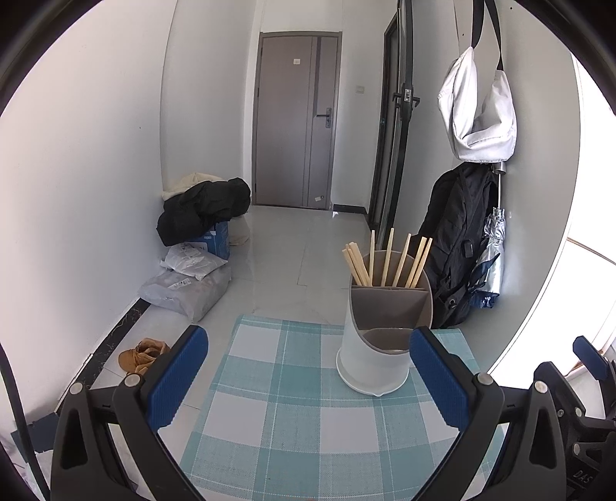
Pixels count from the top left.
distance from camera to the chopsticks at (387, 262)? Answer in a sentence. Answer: Its depth is about 30.4 centimeters.
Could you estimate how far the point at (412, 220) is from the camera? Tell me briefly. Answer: Depth: 102.4 centimeters.
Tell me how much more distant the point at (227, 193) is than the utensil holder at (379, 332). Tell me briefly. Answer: Around 80.8 centimeters, I think.
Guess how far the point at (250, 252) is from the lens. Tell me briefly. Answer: Depth: 153.8 centimeters.
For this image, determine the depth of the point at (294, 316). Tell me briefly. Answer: Roughly 103.6 centimeters from the viewpoint.
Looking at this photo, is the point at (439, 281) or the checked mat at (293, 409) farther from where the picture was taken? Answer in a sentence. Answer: The point at (439, 281) is the more distant one.
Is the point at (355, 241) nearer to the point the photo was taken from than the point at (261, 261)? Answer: no
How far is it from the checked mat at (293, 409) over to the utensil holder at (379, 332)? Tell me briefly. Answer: About 15.3 centimeters.
